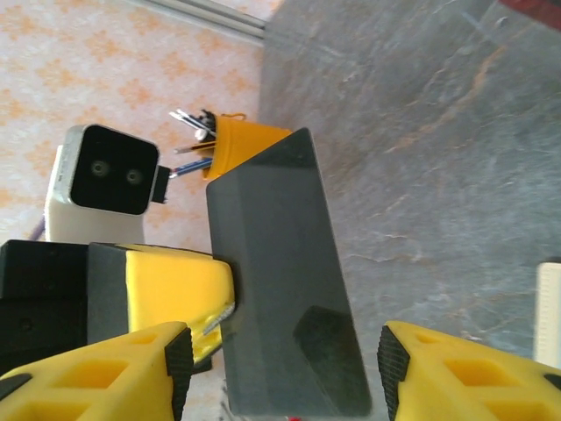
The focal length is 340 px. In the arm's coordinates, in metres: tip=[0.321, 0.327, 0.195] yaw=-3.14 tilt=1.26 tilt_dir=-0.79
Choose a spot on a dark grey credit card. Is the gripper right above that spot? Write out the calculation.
Dark grey credit card: at (280, 289)
Where the gripper would land: (324, 335)
Offset right in the picture ≈ -0.013 m
Offset up in the picture ≈ 0.013 m
Picture right, in the arm's axes = (cos(yaw), sin(yaw)) = (cos(-3.14), sin(-3.14)) = (-1.000, -0.002)
Picture up, in the arm's axes = (-sin(yaw), cos(yaw)) = (0.002, -1.000)
Move = offset right * picture right + offset up * picture up = -0.013 * (-1.000, -0.002) + 0.013 * (0.002, -1.000) = (0.013, -0.013) m
Target = tip + move = (0.321, 0.327) + (0.013, -0.013) = (0.334, 0.314) m
Length of the move = sqrt(0.013^2 + (-0.013)^2) = 0.018 m
Lined up (within 0.02 m)? 0.018 < 0.02, so yes
